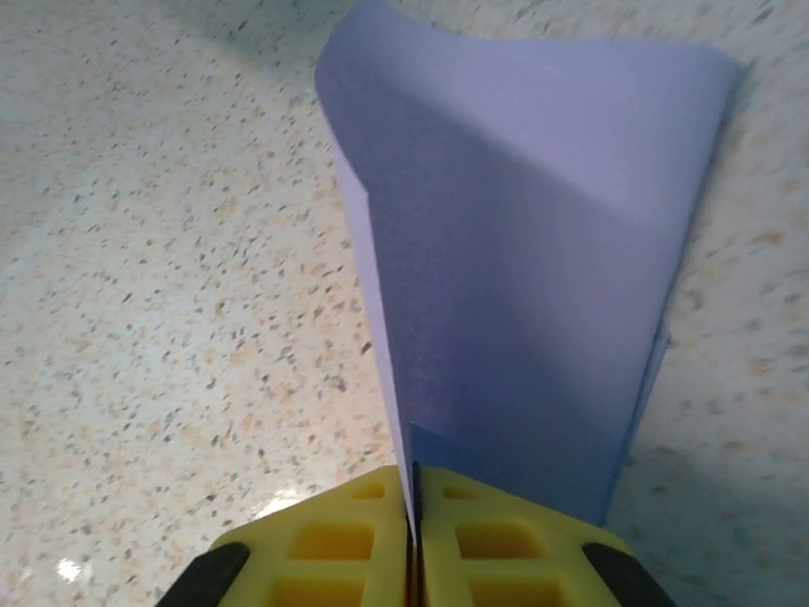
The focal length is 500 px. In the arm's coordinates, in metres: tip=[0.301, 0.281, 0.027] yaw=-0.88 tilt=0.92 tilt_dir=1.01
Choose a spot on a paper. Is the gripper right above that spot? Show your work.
Paper: at (521, 176)
Spot straight below the gripper: (447, 496)
Offset right in the image ≈ 0.024 m
Offset up in the image ≈ 0.076 m
Image right, in the arm's axes = (cos(yaw), sin(yaw)) = (cos(-0.88), sin(-0.88)) = (0.637, -0.771)
Image up, in the arm's axes = (-sin(yaw), cos(yaw)) = (0.771, 0.637)
Move = offset right × image right + offset up × image up = 0.024 × (0.637, -0.771) + 0.076 × (0.771, 0.637) = (0.074, 0.030) m
New position = tip + move = (0.301, 0.281) + (0.074, 0.030) = (0.375, 0.311) m
Distance to move = √(0.074² + 0.030²) = 0.080 m
Lined up (within 0.02 m)? 0.080 ≥ 0.02, so no
